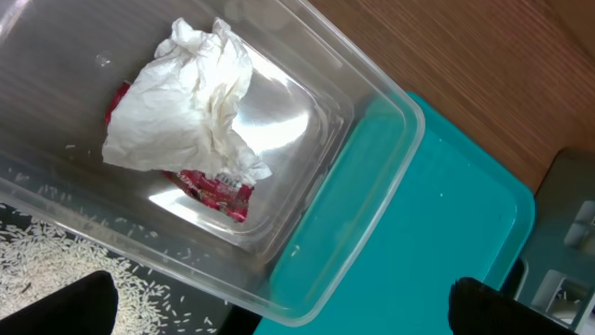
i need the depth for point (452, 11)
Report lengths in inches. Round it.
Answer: 15 inches
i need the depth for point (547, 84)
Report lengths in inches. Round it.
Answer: 18 inches
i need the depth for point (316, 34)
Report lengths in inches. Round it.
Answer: 9 inches
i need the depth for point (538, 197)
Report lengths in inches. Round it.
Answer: 19 inches
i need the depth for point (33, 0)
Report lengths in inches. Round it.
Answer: 10 inches
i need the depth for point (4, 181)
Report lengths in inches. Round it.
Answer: 7 inches
